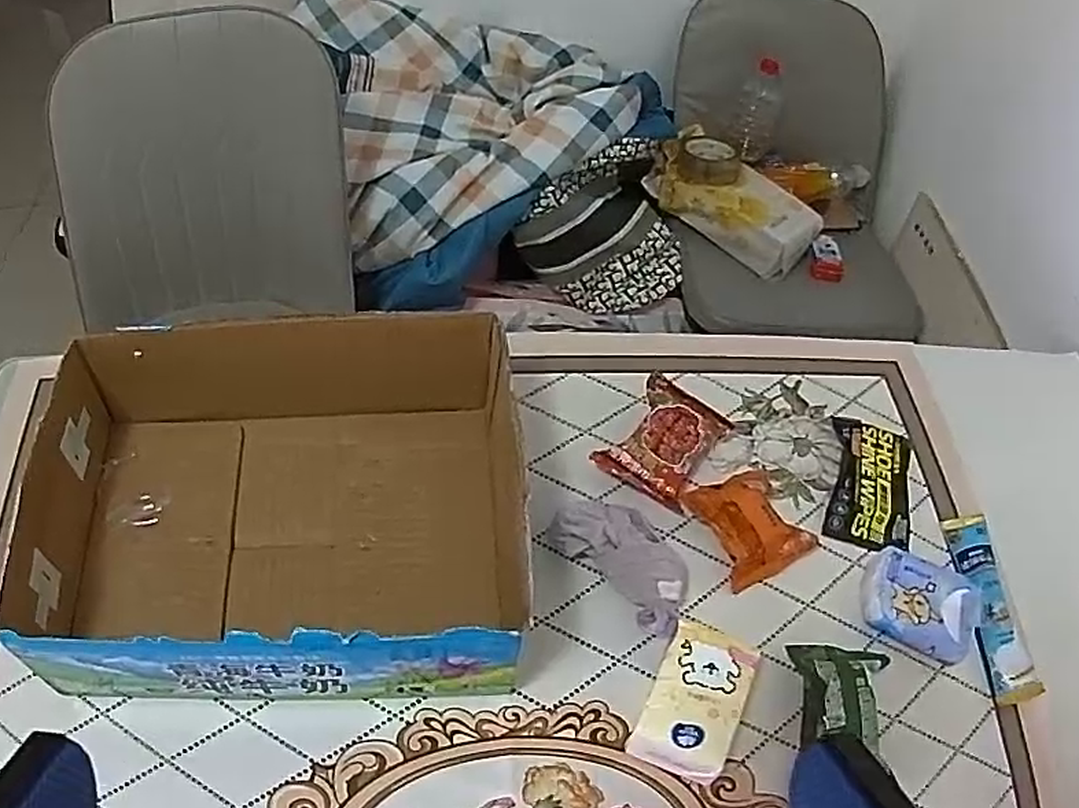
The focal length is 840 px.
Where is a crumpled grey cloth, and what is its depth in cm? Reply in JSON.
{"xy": [622, 553], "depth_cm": 59.1}
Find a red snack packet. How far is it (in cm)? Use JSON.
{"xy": [663, 436], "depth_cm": 66.2}
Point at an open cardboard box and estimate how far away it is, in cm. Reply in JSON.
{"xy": [272, 505], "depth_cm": 64.9}
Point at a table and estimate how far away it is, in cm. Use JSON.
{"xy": [1068, 436], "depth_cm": 71.1}
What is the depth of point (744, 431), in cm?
70.2
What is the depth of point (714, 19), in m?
1.169
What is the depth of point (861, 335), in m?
1.183
